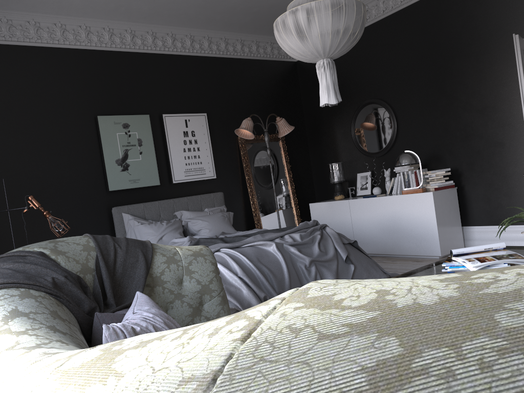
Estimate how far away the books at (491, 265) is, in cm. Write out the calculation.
Edges: (442, 265), (508, 265)
Physical span ≈ 38.6 cm
Apparent span = 508 − 442 = 66 px
Focal length ≈ 450 px
Distance = focal length × physical span / apparent span = 450 × 38.6 / 66 = 263.2 cm
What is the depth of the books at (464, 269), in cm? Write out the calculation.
Edges: (444, 267), (509, 266)
Physical span ≈ 37.7 cm
Apparent span = √((509 − 444)² + (267 − 266)²) = 65 px
Distance = focal length × physical span / apparent span = 450 × 37.7 / 65 = 261.0 cm
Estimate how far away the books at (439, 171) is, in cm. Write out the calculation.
Edges: (425, 173), (450, 169)
Physical span ≈ 34.9 cm
Apparent span = √((450 − 425)² + (173 − 169)²) = 25 px
Distance = focal length × physical span / apparent span = 450 × 34.9 / 25 = 628.2 cm
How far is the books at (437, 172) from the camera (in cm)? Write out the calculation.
Edges: (427, 174), (449, 171)
Physical span ≈ 29.6 cm
Apparent span = √((449 − 427)² + (174 − 171)²) = 22 px
Distance = focal length × physical span / apparent span = 450 × 29.6 / 22 = 605.5 cm
